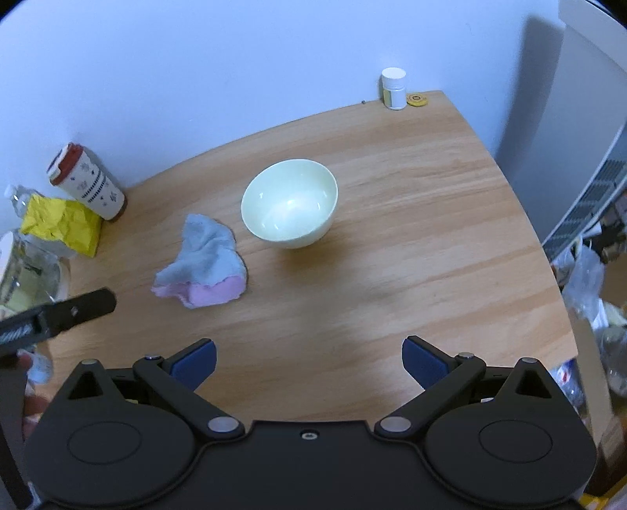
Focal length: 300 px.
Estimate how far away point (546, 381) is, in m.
0.064
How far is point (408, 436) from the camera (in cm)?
5.3
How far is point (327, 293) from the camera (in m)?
0.371
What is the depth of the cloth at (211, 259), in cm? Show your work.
Real size ≈ 12.6 cm
Endpoints: (186, 307), (229, 228)
Size in the image = sqrt((229 - 186)^2 + (307 - 228)^2) = 90 px
Distance = focal length * real size / size in the image = 300 * 12.6 / 90 = 42.0 cm
